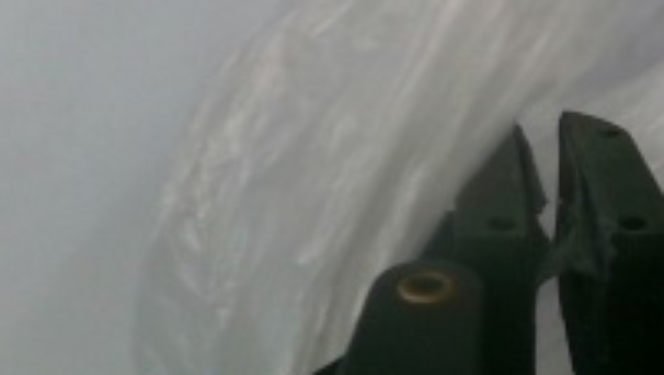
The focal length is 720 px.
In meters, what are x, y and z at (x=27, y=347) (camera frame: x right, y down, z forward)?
(-0.057, 0.030, 0.154)

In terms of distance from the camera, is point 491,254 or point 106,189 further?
point 106,189

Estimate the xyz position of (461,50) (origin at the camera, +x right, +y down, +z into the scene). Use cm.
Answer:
(2.4, -2.5, 12.8)

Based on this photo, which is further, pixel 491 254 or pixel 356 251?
pixel 356 251

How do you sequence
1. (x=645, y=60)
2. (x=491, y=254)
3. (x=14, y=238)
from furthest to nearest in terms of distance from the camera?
(x=14, y=238), (x=645, y=60), (x=491, y=254)

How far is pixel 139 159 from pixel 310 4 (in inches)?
1.88

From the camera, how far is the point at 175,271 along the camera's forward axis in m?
0.14

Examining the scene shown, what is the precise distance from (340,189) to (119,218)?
0.163 ft

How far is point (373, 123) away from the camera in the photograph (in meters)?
0.13

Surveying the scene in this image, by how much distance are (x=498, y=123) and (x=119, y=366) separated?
0.08m

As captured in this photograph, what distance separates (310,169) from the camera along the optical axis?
133 mm

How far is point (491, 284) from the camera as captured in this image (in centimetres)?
7.6

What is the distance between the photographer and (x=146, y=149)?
6.09 inches

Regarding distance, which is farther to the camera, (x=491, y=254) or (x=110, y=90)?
(x=110, y=90)

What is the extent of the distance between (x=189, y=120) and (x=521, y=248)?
91mm

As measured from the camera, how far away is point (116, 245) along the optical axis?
0.502 ft

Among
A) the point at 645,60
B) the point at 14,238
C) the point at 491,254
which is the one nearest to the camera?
the point at 491,254

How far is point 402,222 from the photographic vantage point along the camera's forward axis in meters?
0.13

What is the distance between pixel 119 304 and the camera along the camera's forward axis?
0.487ft

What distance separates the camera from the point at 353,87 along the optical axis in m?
0.13

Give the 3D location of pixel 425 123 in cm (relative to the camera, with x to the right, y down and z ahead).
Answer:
(1.7, -1.2, 12.8)

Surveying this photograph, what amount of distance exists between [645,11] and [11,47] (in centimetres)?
13.3
